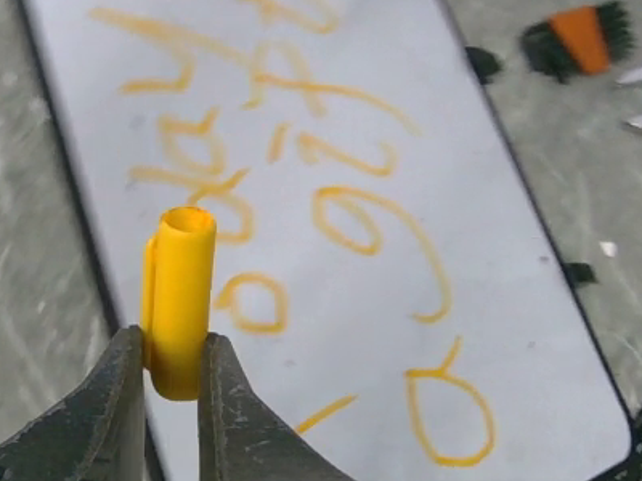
Let me know the depth of the whiteboard @ [493, 281]. [millimeters] Answer in JSON. Answer: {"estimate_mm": 397}
How far off is pixel [122, 364] from the whiteboard @ [493, 281], in millimeters? Answer in JSON. Answer: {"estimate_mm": 307}
How far from the orange cap @ [180, 300] is pixel [299, 68], in millimeters? Answer in JSON. Answer: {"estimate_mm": 257}
Which has the larger distance to the camera, the orange cap @ [180, 300] or pixel [81, 284]? Answer in JSON. Answer: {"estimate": "pixel [81, 284]"}
how far away is pixel [150, 66] from the camera in this shot
[millimeters] Answer in JSON. Answer: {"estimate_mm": 304}
